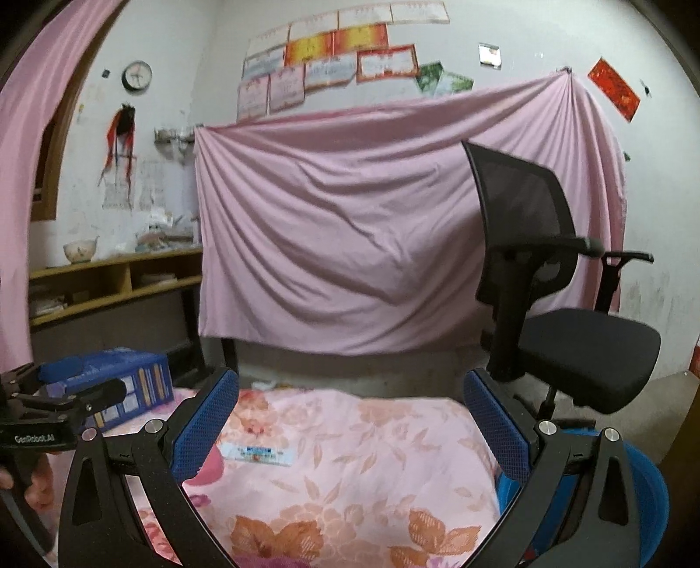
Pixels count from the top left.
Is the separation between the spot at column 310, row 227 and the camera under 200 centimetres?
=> Yes
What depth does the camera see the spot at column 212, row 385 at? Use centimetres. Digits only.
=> 8.6
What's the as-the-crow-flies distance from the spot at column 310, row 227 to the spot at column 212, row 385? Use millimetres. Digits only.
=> 993
